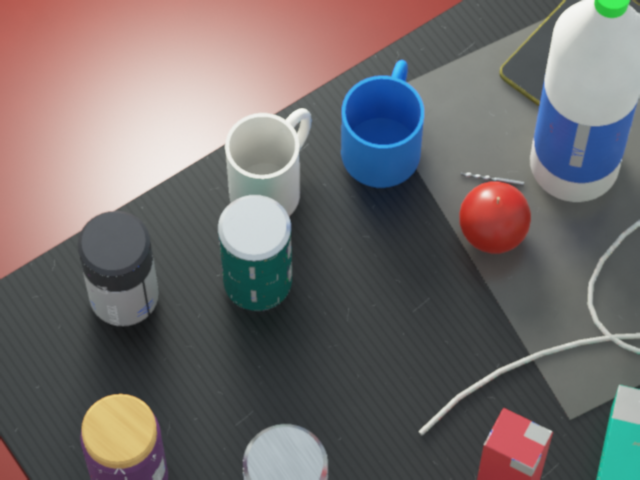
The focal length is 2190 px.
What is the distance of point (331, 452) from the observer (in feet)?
6.654

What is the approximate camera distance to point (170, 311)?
6.855 feet

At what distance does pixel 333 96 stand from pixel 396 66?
0.311 feet

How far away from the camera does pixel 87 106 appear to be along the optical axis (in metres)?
3.088

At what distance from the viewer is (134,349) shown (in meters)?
2.073

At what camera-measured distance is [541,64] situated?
219.6cm

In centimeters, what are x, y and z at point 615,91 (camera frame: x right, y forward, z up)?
(26.2, 194.4, 13.2)

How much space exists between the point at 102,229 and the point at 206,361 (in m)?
0.172

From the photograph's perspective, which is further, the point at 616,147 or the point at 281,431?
the point at 616,147

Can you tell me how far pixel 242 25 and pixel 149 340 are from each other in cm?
114.3

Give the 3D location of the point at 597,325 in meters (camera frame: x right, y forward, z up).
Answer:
(0.264, 2.078, -0.081)

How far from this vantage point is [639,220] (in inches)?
83.66

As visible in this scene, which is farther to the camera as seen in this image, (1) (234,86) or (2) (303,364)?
(1) (234,86)

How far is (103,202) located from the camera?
3022 millimetres

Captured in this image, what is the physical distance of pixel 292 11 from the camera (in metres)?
3.155

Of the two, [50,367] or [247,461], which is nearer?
[247,461]

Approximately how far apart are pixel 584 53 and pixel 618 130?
0.130 metres
